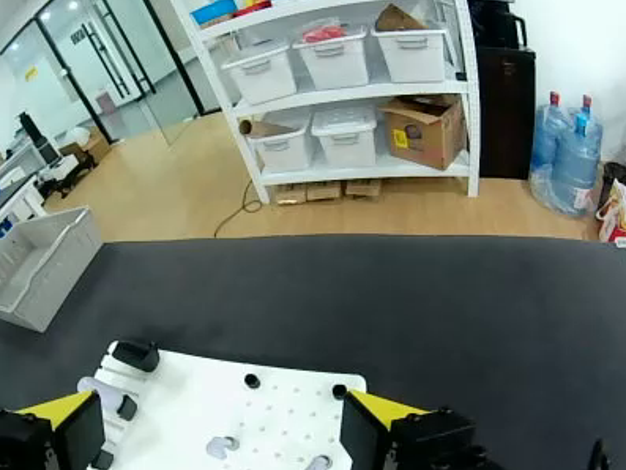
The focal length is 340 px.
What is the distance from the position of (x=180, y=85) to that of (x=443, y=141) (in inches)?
120.86

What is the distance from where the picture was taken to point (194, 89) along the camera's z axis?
3370 mm

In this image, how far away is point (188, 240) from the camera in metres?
0.473

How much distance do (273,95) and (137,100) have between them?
305.4 centimetres

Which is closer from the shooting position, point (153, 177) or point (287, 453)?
point (287, 453)

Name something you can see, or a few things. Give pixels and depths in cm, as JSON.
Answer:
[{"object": "board", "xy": [268, 423], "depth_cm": 24.3}]

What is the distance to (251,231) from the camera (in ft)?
5.651

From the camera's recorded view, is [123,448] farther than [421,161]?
No

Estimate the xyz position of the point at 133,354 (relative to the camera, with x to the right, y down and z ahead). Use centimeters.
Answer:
(-17.9, 12.0, 28.7)

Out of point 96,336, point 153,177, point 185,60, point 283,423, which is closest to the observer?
point 283,423

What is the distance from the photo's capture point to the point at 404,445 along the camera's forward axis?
6.5 cm

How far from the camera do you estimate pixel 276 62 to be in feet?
4.262

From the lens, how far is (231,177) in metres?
2.216

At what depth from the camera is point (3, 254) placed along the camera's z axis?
0.525 meters

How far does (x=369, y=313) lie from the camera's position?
0.317 metres

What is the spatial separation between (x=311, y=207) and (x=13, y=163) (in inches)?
163.19

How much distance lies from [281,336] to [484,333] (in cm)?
20.0

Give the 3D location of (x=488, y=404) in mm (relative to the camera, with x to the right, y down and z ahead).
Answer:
(155, 129, 225)
